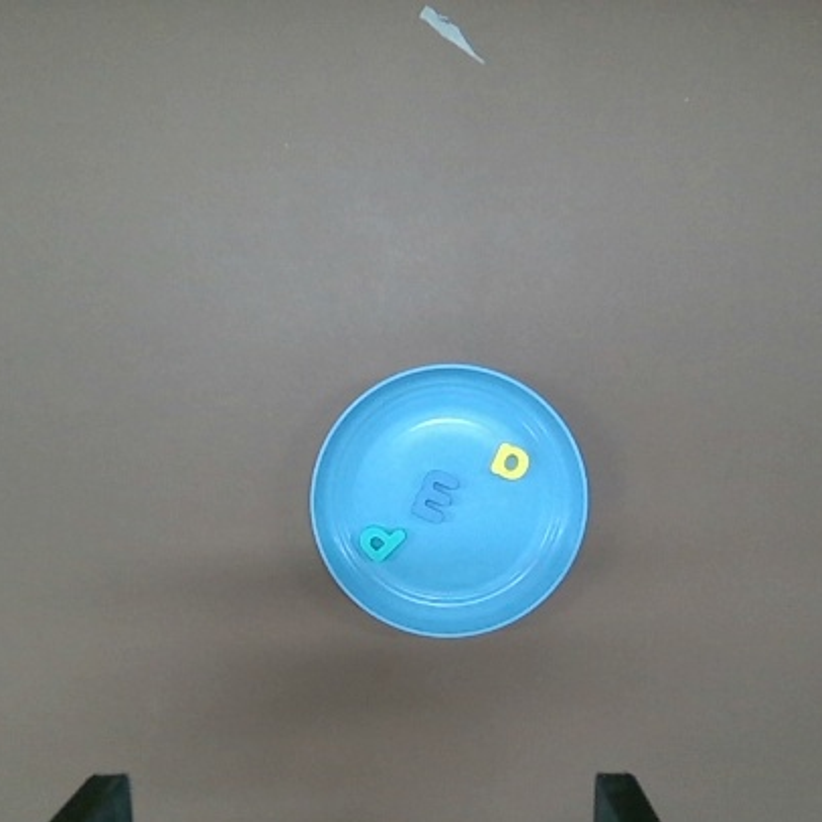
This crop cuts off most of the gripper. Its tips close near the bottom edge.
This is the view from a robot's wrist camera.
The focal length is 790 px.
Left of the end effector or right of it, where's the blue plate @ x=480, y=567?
right
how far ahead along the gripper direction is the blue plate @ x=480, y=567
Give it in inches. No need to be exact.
16
